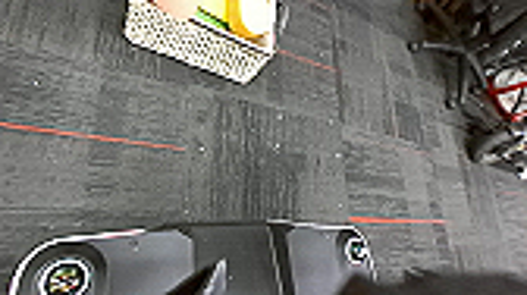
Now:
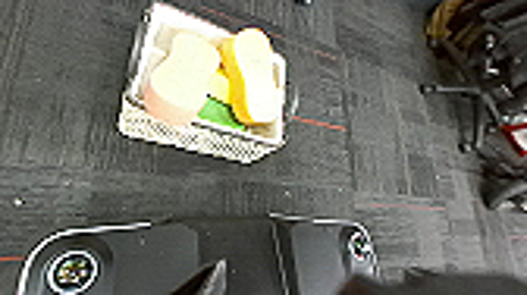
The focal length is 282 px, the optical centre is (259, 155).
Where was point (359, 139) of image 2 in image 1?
[347, 81]
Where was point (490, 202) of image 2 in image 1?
[474, 154]
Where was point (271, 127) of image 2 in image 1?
[262, 39]
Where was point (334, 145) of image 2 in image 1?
[324, 83]
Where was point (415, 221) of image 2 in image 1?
[401, 159]
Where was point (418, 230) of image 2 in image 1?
[404, 168]
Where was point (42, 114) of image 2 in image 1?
[56, 14]
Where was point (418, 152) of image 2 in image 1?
[405, 101]
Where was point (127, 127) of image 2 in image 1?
[132, 32]
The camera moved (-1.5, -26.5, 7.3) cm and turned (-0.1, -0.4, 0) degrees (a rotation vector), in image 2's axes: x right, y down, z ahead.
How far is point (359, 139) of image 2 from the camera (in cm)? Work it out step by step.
Same point in image 1: (347, 81)
Lens distortion: small
Corrected for the turn = (347, 81) rotated by (0.1, 0.4, 0) degrees = (349, 80)
Parallax in y = 80 - 139 = -59 px
Pixels from centre = 80 - 155 = -75 px
Depth = (focal length * move down - pixels from centre * move ahead) / parallax = (282 * (-26.5) - (-75) * 7.3) / (-59) = (-7473 - (-547.5)) / (-59) = -6925.5 / (-59) = 117.4 cm
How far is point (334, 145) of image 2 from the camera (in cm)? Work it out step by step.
Same point in image 1: (324, 83)
Lens distortion: small
Corrected for the turn = (324, 83) rotated by (0.1, 0.4, 0) degrees = (326, 82)
Parallax in y = 82 - 145 = -63 px
Pixels from centre = 82 - 155 = -73 px
Depth = (focal length * move down - pixels from centre * move ahead) / parallax = (282 * (-26.5) - (-73) * 7.3) / (-63) = (-7473 - (-532.9)) / (-63) = -6940.1 / (-63) = 110.2 cm
